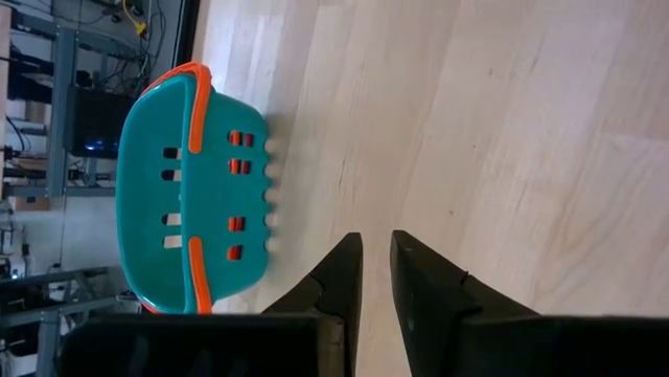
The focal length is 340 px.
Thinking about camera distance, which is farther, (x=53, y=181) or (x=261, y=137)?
(x=53, y=181)

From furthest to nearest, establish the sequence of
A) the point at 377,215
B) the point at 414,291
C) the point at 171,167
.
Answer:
the point at 171,167 > the point at 377,215 > the point at 414,291

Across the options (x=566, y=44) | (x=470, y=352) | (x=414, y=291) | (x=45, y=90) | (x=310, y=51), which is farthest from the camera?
(x=45, y=90)

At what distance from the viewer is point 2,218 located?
4.659m

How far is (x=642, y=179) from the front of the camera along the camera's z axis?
0.550 feet

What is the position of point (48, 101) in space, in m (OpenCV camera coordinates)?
(-2.072, -0.649, 2.400)

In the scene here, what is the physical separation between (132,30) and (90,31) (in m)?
0.359

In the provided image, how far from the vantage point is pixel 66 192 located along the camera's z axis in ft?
8.672

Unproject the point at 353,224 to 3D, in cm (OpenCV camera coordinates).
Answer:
(1.4, 2.8, 28.5)

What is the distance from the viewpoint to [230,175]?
0.299 metres

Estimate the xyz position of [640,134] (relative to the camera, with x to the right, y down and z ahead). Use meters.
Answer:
(0.152, -0.029, 0.168)

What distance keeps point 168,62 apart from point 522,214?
286.0cm

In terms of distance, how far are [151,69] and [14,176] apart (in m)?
1.242

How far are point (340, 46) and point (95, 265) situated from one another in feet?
13.056

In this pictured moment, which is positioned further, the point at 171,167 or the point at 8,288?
the point at 8,288

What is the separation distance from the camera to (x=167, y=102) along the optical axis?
35.1cm

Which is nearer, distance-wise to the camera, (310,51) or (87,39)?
(310,51)

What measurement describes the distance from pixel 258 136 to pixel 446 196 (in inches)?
7.76

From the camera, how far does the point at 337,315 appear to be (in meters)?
0.059

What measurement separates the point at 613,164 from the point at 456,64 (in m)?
0.111

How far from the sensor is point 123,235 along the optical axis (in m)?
0.364

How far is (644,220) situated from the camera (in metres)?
0.167

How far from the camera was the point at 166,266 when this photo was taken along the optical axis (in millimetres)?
382
